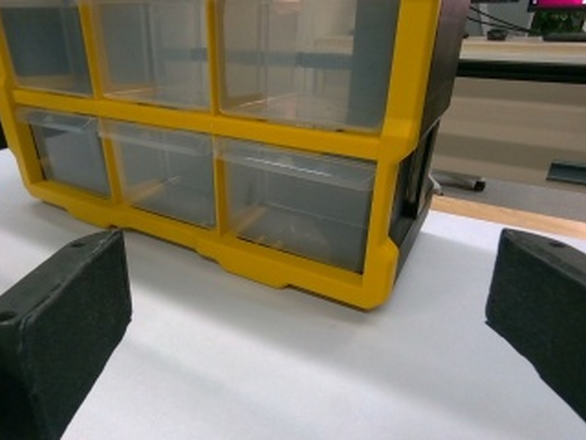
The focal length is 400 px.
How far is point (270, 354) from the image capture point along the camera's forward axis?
235 millimetres

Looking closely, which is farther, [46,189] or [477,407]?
[46,189]

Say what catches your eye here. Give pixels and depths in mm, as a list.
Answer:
- organizer (251, 138): 260 mm

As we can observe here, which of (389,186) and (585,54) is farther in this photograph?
(585,54)

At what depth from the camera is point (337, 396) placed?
21.1 centimetres

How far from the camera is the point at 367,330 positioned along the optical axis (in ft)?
0.841

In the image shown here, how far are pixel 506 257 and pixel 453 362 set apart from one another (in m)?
0.170

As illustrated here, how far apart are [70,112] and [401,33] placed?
288mm

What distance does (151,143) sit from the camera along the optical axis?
0.300m

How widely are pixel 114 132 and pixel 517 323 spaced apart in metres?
0.315

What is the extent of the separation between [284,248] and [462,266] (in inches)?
5.70

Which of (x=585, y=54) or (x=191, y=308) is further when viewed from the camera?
(x=585, y=54)

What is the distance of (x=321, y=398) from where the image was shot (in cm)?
21.0

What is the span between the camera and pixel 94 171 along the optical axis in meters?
0.368

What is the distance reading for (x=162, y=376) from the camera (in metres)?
0.218

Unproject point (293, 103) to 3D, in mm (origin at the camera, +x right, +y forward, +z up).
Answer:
(0, 248, 72)

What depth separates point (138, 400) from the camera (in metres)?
0.204

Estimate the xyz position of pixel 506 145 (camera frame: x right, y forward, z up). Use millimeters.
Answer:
(665, 1274, 232)
